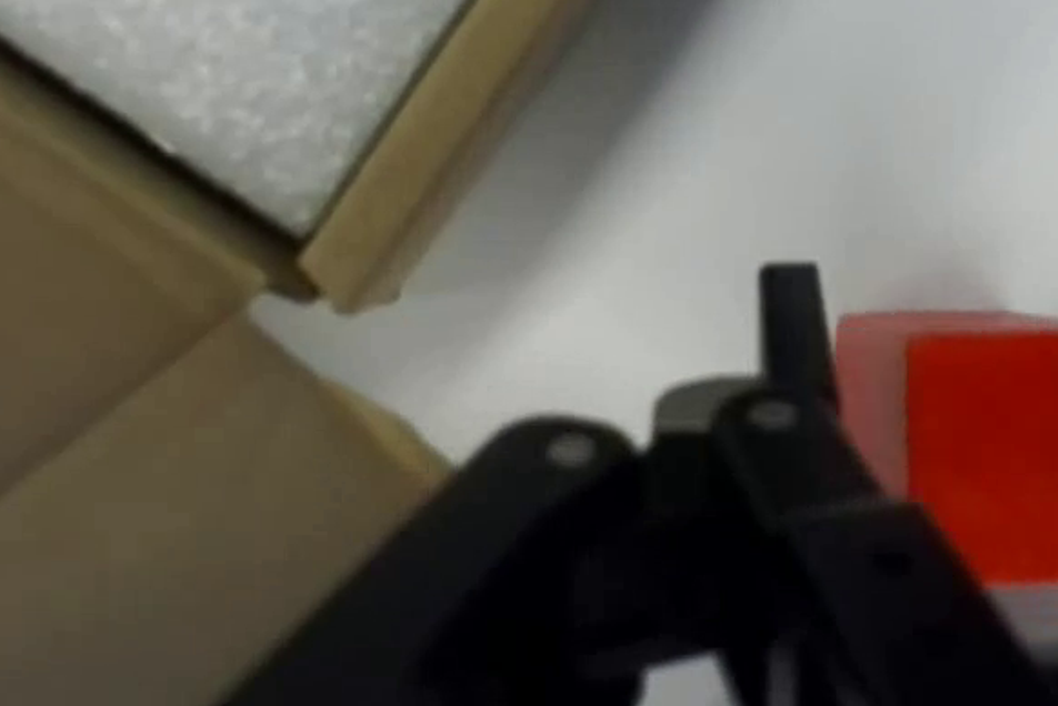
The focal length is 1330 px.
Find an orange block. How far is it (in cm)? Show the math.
Location: (1031, 463)
Endpoints: (1027, 332), (1032, 583)
Size in the image = sqrt((1032 - 1027)^2 + (583 - 332)^2) = 251 px
True size ≈ 2.9 cm
Distance from the camera = focal length * true size / size in the image = 1330 * 2.9 / 251 = 15.4 cm
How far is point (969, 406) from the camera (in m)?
0.154
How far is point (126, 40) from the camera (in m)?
0.164
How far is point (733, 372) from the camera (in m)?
0.213
